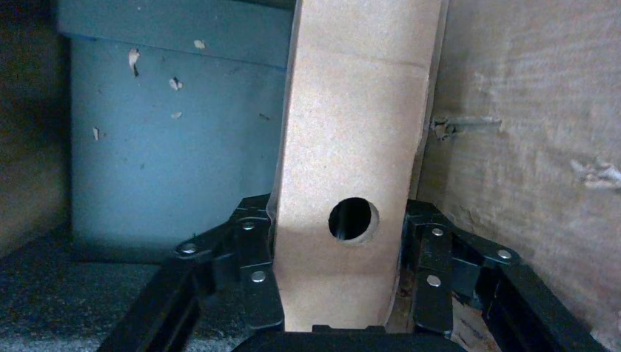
Along the camera's viewing axis, pixel column 243, row 119 is 10.5 in out.
In camera coordinates, the small box at column 353, row 168 has a depth of 4.8 in.
Pixel column 160, row 92 is at a depth of 10.0 in.
Relative to the camera, pixel column 92, row 129 sits at a depth of 10.0 in.
The camera sees pixel column 140, row 259 at a depth of 11.3 in.
The distance from the camera to pixel column 354, row 308 is 5.0 in.
